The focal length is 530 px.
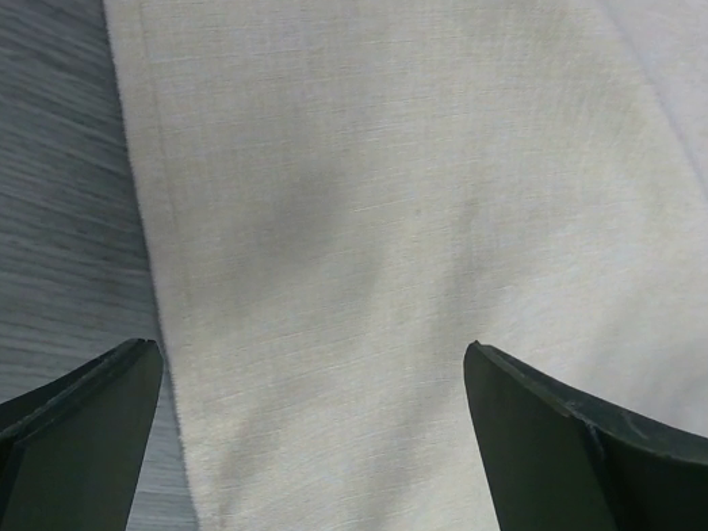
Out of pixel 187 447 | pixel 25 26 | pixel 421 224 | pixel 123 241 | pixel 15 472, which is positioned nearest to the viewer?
pixel 15 472

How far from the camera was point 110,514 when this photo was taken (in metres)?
0.110

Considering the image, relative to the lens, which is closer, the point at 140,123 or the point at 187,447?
the point at 140,123

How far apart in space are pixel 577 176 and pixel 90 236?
19.8 cm

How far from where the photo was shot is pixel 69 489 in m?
0.092

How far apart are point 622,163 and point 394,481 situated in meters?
0.177

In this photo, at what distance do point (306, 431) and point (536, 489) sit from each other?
0.386 ft

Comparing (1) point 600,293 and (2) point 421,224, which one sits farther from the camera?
(1) point 600,293

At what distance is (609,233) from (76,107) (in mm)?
228

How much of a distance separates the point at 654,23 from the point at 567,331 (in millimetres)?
139

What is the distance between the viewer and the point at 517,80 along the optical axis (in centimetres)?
21.4

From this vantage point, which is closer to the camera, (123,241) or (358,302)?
(123,241)

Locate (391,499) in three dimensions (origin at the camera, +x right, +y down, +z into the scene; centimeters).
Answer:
(1.7, 10.4, 23.3)

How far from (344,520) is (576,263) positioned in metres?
0.156

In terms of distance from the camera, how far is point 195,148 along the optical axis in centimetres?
16.5

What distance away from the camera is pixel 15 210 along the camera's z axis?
145 millimetres

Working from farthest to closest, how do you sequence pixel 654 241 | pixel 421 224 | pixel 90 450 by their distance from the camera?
1. pixel 654 241
2. pixel 421 224
3. pixel 90 450

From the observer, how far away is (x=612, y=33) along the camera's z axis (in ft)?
0.754

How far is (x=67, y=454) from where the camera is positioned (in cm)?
9.1

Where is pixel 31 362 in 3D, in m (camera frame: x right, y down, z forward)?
(-0.099, 0.030, 0.155)

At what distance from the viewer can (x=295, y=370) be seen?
197 mm

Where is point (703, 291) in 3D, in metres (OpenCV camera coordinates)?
(0.192, 0.015, 0.301)

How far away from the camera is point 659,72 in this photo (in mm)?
248
